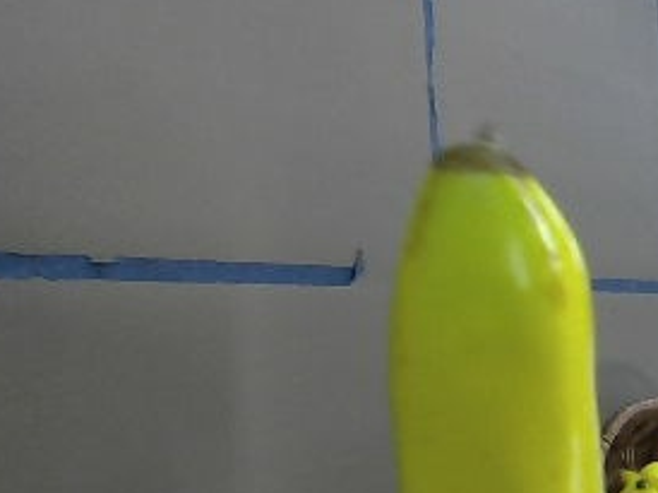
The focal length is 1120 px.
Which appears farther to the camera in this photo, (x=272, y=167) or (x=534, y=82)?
(x=534, y=82)

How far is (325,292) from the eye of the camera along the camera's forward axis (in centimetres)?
56.4

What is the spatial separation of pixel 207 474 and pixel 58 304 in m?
0.11

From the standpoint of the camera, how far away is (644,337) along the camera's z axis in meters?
0.89

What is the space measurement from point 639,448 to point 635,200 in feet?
0.68

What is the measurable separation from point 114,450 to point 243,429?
3.05 inches

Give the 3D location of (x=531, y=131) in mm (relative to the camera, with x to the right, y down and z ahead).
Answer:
(139, -79, 769)

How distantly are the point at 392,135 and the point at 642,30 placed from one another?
0.43 metres

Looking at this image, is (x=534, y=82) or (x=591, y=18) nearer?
(x=534, y=82)

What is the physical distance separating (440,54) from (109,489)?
1.160 ft

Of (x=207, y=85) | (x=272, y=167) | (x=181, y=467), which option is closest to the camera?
(x=181, y=467)

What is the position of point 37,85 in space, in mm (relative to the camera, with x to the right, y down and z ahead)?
(-113, -62, 424)

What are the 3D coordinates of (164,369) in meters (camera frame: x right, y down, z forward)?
(-0.068, 0.051, 0.469)

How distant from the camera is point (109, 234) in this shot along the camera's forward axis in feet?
1.47

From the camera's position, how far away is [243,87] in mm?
525

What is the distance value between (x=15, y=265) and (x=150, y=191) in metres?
0.08

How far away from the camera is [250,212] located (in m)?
0.52

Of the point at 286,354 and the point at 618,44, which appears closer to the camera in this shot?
the point at 286,354

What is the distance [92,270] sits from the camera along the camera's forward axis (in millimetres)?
441

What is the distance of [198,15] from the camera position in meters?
0.50

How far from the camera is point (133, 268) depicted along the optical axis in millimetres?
459

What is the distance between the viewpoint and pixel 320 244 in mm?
564

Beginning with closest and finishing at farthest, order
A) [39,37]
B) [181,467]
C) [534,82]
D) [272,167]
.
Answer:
[39,37], [181,467], [272,167], [534,82]
